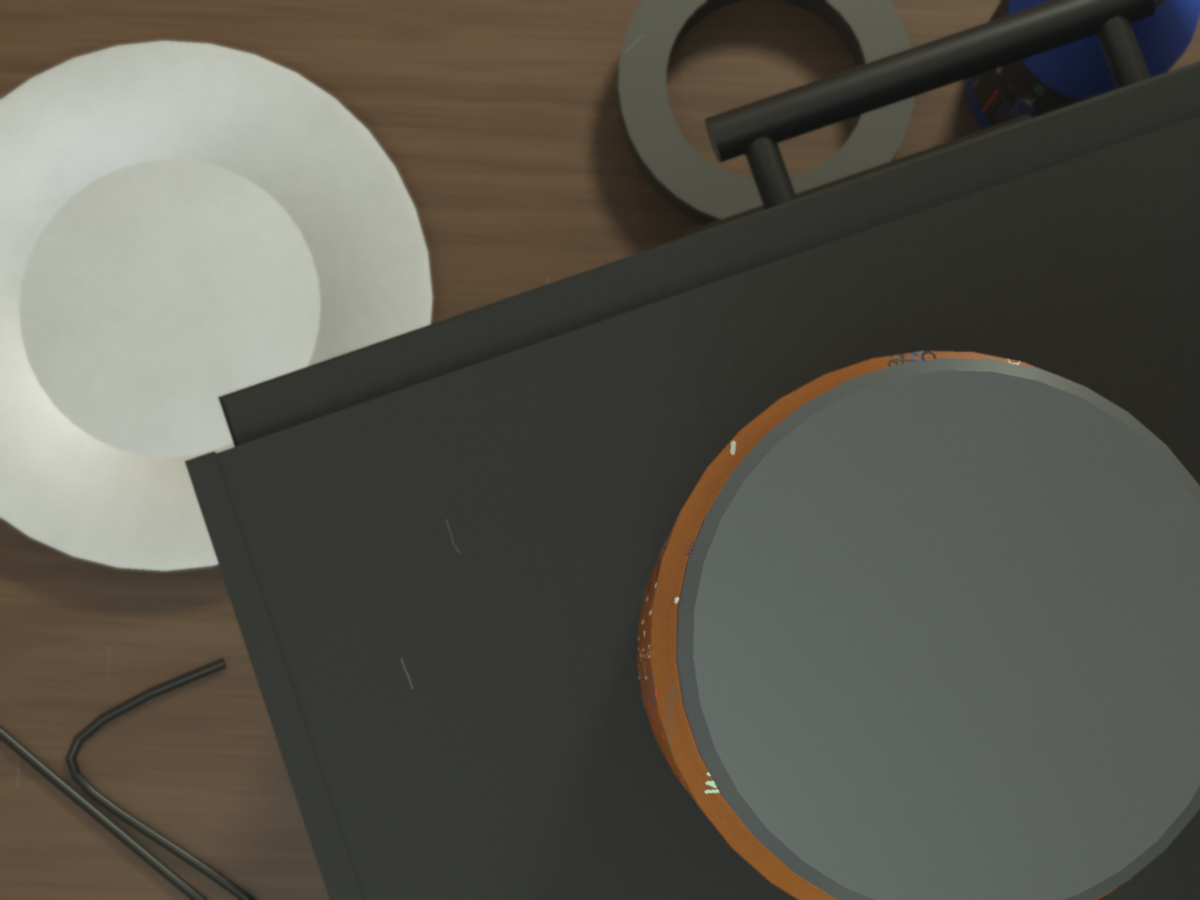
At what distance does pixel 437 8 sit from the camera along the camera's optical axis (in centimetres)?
93.4

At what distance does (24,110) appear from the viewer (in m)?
0.916

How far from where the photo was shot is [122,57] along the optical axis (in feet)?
3.009

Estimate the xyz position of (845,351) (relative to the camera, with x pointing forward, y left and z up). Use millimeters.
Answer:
(478, -49, 20)

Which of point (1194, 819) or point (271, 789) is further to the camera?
point (271, 789)

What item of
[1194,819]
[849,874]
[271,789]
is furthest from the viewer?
[271,789]

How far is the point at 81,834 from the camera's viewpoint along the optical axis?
90.4 cm

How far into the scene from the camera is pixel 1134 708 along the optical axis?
1.075 ft

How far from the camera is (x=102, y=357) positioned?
3.009ft

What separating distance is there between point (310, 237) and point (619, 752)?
485 millimetres

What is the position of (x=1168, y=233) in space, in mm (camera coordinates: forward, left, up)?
(480, -113, 43)

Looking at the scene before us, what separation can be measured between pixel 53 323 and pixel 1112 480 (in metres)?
0.653

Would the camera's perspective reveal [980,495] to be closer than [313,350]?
Yes

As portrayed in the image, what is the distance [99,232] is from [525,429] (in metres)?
0.485

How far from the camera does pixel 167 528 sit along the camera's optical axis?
903 mm

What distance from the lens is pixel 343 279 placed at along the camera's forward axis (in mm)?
916

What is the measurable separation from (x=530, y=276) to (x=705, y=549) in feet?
1.971
